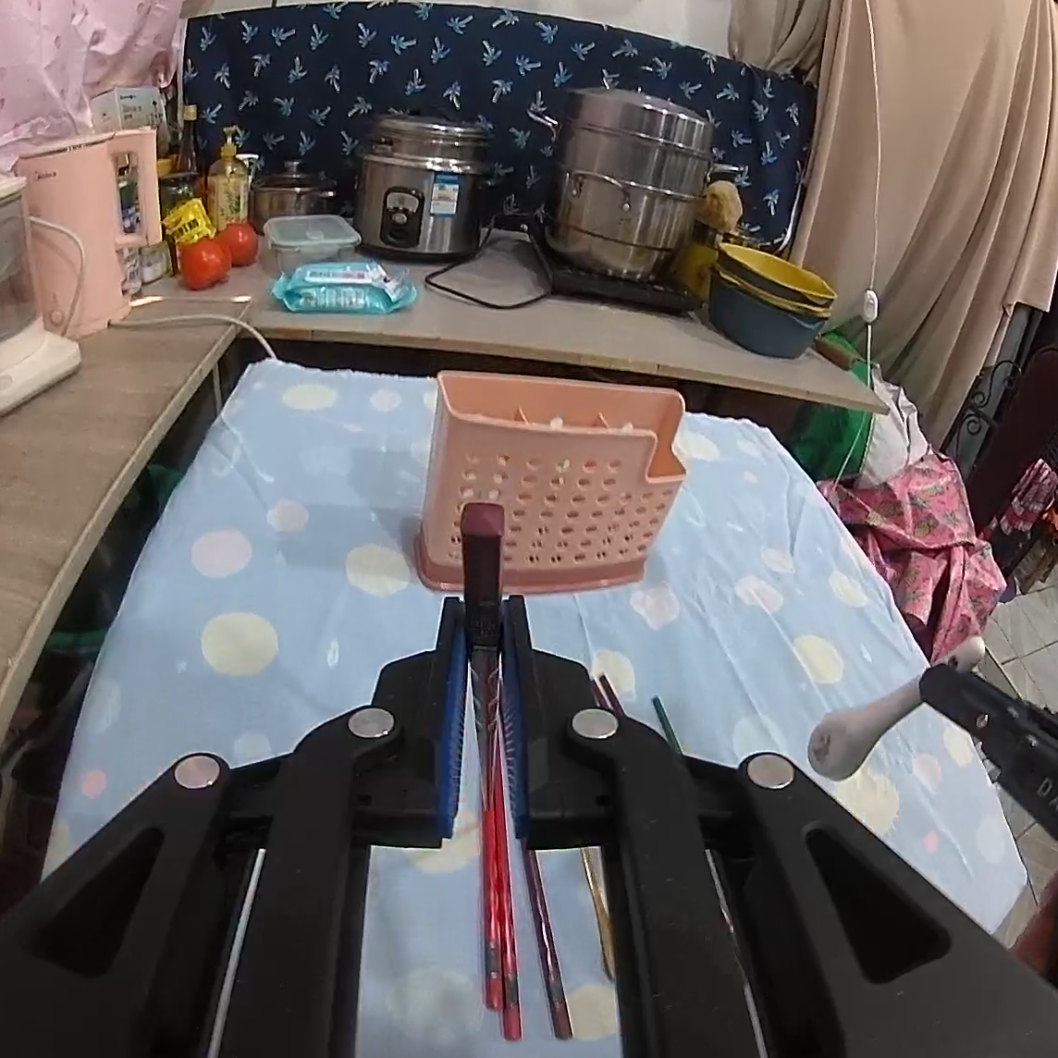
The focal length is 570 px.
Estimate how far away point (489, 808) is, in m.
0.278
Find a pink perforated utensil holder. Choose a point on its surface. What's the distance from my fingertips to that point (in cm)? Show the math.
Where the fingertips would meet: at (482, 612), depth ≈ 13.1 cm
Pink perforated utensil holder: at (582, 467), depth ≈ 36.1 cm
Forward = object depth − fingertip depth = 36.1 − 13.1 = 23.0 cm
Right of the fingertips ≈ 6.3 cm
Down from the fingertips ≈ -3.2 cm
Distance = √(forward² + right² + down²) = √(23.0² + 6.3² + (-3.2)²) = 24.1 cm
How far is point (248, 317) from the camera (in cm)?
68.7
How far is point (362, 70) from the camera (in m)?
0.973
